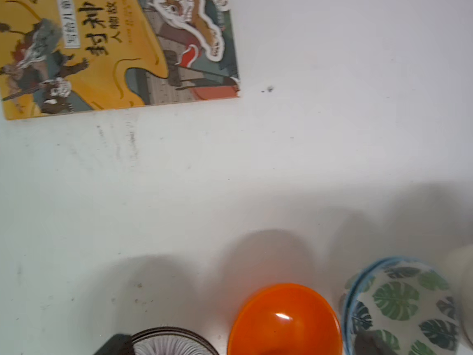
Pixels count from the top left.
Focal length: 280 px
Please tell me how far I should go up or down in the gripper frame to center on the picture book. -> 9.5 cm up
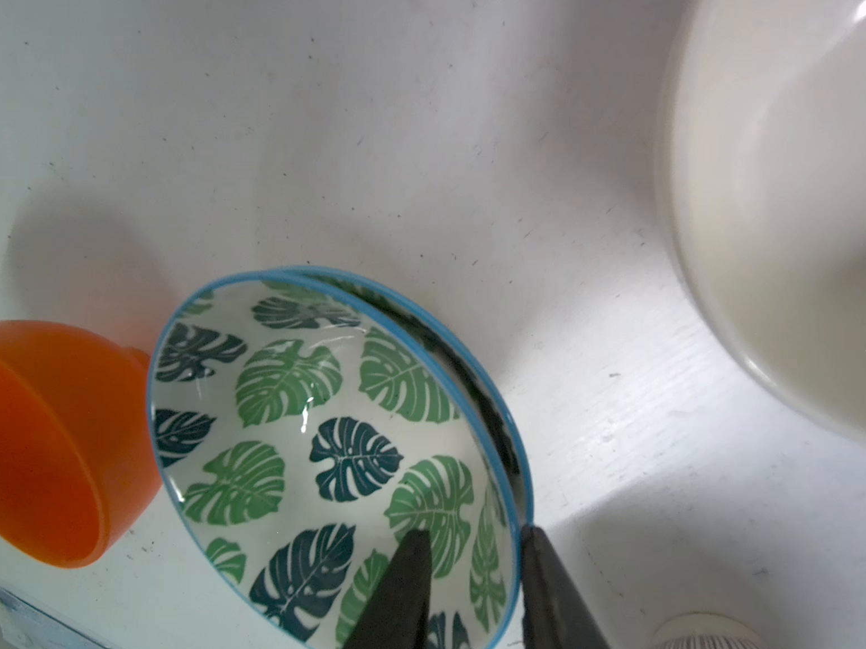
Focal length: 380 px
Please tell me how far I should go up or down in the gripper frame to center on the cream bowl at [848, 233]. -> 6.4 cm up
